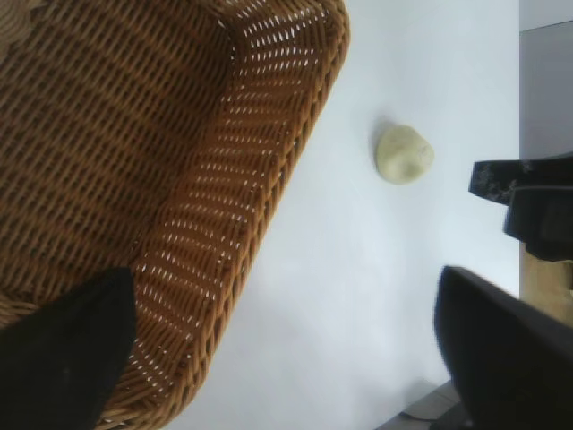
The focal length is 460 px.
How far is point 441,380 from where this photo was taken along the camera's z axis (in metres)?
0.582

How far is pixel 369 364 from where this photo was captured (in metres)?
0.490

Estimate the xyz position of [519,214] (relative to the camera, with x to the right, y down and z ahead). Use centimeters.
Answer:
(12.7, 0.7, 25.8)

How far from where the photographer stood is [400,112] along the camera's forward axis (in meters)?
0.492

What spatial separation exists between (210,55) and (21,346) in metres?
0.277

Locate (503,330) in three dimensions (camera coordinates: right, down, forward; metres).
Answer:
(0.042, 0.025, 0.092)

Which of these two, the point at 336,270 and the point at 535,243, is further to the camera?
the point at 336,270

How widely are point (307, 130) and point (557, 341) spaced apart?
8.54 inches

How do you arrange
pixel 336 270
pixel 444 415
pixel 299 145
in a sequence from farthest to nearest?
1. pixel 444 415
2. pixel 336 270
3. pixel 299 145

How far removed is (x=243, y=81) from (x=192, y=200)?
0.318 ft

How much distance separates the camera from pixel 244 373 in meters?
0.387

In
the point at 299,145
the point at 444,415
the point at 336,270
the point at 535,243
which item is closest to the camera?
the point at 535,243

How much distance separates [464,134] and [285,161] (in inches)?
14.59

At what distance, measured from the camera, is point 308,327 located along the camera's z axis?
0.430m

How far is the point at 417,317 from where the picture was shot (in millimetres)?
540

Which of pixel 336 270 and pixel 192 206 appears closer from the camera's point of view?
pixel 192 206

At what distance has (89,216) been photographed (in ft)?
0.923

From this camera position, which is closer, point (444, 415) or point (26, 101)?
point (26, 101)

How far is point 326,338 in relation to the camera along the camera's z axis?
44.6 cm

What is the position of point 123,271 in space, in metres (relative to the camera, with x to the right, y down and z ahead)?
(-0.043, 0.018, 0.118)

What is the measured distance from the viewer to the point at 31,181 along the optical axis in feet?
0.852

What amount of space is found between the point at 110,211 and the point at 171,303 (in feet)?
0.230

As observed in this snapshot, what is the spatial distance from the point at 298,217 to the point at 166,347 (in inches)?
7.33
